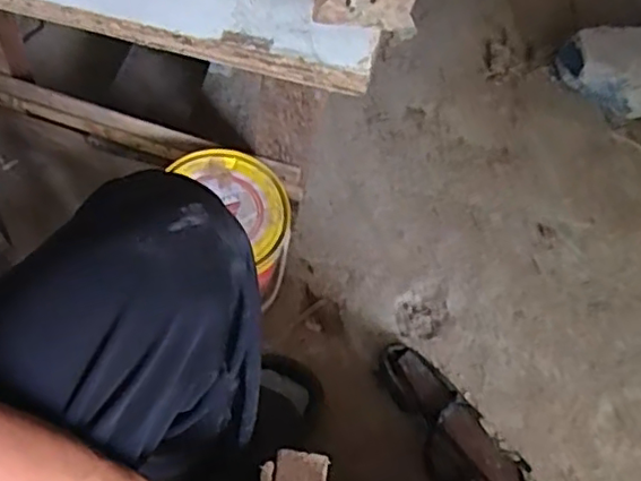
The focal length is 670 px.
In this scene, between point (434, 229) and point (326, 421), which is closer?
point (326, 421)

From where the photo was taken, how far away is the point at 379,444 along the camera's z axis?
785mm

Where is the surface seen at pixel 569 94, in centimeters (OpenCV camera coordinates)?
(32.9, -20.3, 102.8)

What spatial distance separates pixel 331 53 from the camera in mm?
448

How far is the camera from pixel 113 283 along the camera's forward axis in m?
0.329

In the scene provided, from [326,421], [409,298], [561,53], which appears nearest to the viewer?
[326,421]

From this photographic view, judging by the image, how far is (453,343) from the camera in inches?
34.10

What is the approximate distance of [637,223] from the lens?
0.964 meters

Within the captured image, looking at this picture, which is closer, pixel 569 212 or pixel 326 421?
pixel 326 421

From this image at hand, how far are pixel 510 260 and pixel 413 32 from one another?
0.353m

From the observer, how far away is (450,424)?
78.0 cm

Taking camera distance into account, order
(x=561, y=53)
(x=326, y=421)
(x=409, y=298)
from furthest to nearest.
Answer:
(x=561, y=53) → (x=409, y=298) → (x=326, y=421)

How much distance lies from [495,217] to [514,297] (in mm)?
106

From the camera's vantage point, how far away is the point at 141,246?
0.328 meters

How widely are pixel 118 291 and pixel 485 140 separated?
2.472 feet

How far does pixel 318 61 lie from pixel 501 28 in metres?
0.714

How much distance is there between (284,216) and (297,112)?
0.114 meters

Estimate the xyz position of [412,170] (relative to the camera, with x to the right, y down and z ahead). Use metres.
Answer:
(0.113, -0.095, 0.955)

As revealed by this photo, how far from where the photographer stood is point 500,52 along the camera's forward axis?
1.032m

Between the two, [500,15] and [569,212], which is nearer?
[569,212]

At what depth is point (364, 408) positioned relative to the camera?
802mm

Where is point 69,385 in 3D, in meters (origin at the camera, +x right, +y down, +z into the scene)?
(-0.130, 0.075, 0.330)

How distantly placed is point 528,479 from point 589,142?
46.1 cm
